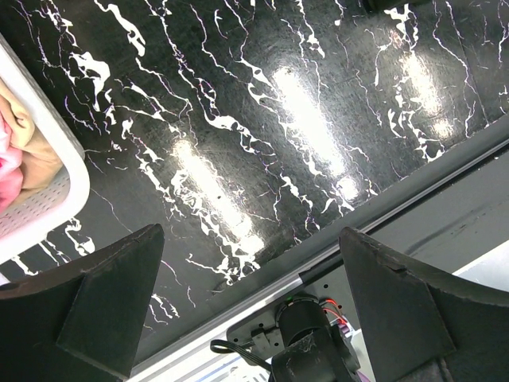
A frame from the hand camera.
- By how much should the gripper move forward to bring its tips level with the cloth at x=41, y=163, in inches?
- Roughly 4.6 in ahead of the tips.
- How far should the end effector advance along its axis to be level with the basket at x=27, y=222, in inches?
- Estimated 2.4 in.
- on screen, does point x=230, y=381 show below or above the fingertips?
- Point x=230, y=381 appears below the fingertips in the photo.
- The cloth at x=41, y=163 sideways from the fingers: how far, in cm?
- 19.1 cm to the left.
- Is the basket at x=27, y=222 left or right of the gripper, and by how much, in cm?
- Around 18.5 cm to the left.
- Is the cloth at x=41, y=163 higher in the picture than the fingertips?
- Yes.
